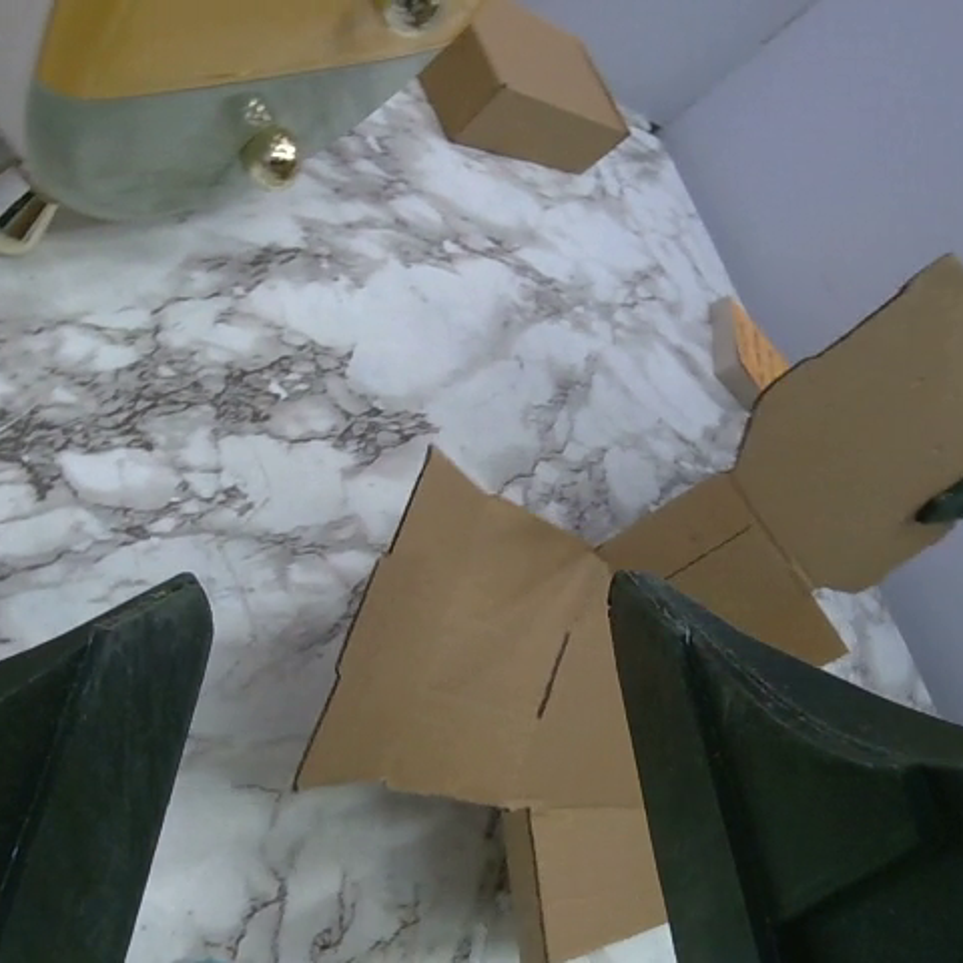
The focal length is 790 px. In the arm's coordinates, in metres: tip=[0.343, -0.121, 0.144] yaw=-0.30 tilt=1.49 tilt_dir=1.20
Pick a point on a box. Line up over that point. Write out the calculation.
Box: pixel (516, 89)
Spot straight below the gripper: (127, 743)
Error right in the image ≈ 0.134 m
Error up in the image ≈ 0.423 m
Image right, in the arm's axes = (cos(yaw), sin(yaw)) = (cos(-0.30), sin(-0.30)) = (0.955, -0.296)
Image up, in the arm's axes = (-sin(yaw), cos(yaw)) = (0.296, 0.955)
Move = error right · image right + error up · image up = 0.134 · (0.955, -0.296) + 0.423 · (0.296, 0.955) = (0.253, 0.364) m
New position = tip + move = (0.343, -0.121) + (0.253, 0.364) = (0.596, 0.243) m
Length of the move = √(0.253² + 0.364²) = 0.443 m
Lined up already (within 0.02 m)? 0.443 ≥ 0.02, so no
